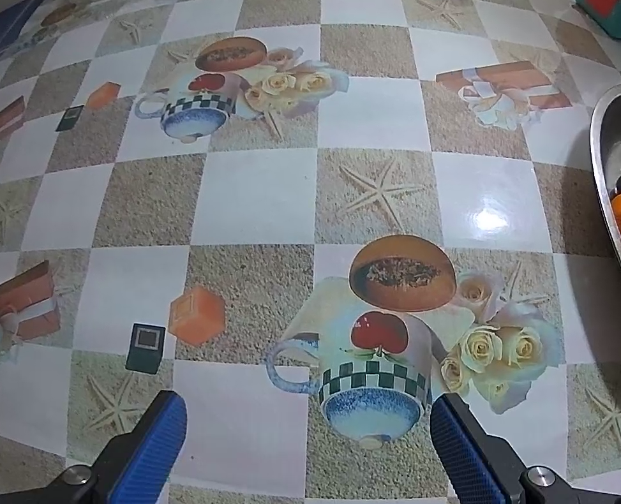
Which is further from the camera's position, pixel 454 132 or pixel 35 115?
pixel 35 115

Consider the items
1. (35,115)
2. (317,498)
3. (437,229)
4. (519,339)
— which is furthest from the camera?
(35,115)

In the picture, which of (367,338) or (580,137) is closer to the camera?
(367,338)

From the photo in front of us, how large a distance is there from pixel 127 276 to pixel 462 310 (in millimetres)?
179

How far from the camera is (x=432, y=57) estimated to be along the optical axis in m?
0.250

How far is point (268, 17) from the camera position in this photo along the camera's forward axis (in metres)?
0.277

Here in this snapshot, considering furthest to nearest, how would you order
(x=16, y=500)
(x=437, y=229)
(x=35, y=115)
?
(x=35, y=115) → (x=437, y=229) → (x=16, y=500)

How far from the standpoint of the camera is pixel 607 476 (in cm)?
13.9

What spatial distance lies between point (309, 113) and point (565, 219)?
169 mm

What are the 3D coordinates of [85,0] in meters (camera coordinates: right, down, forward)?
(-0.265, -0.312, 0.344)

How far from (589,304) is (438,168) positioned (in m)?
0.117

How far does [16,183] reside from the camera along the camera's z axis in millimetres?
240

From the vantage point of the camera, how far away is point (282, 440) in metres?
0.164

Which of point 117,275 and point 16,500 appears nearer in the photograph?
point 16,500

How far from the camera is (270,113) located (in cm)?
23.8

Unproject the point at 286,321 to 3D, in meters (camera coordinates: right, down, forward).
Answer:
(-0.012, 0.033, 0.186)

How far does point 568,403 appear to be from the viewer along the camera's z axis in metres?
0.159

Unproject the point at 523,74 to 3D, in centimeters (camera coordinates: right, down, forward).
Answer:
(15.9, -13.7, 24.2)

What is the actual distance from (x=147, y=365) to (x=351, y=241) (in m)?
0.122

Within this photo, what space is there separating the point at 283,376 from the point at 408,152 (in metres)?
0.143

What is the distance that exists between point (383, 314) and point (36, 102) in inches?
13.39

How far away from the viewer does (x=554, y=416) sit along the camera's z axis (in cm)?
15.7

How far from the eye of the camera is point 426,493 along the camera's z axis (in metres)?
0.149
